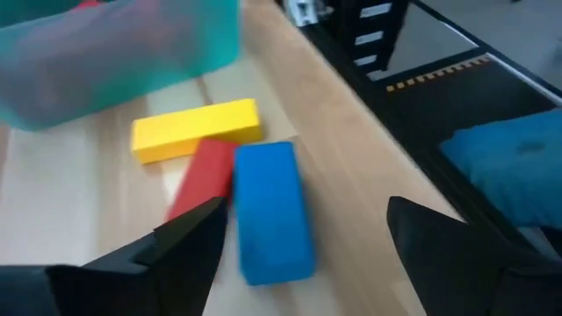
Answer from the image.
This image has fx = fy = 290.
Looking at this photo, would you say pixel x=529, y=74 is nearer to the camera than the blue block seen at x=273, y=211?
No.
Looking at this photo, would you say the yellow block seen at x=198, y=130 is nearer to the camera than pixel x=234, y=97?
Yes.
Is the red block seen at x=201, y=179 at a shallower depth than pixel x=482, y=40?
Yes.
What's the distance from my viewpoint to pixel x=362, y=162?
Estimated at 0.172m.
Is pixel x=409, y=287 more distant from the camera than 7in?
No.
